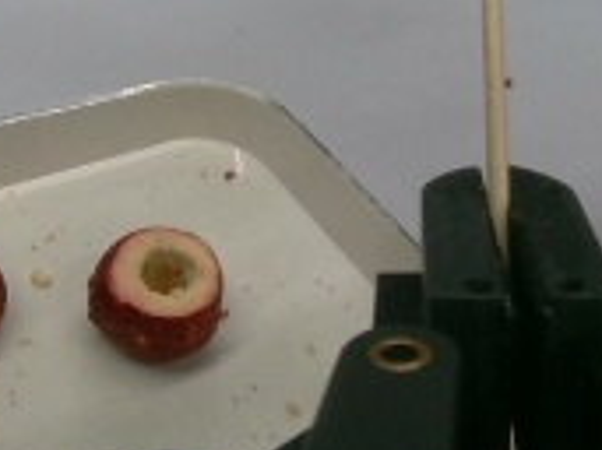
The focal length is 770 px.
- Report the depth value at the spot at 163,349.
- Around 7.0 in.
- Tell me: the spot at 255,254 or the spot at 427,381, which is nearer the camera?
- The spot at 427,381.
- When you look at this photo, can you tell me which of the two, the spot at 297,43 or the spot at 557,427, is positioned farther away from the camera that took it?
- The spot at 297,43.
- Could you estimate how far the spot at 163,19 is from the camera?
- Around 11.5 in.
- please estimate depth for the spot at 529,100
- Around 12.1 in.
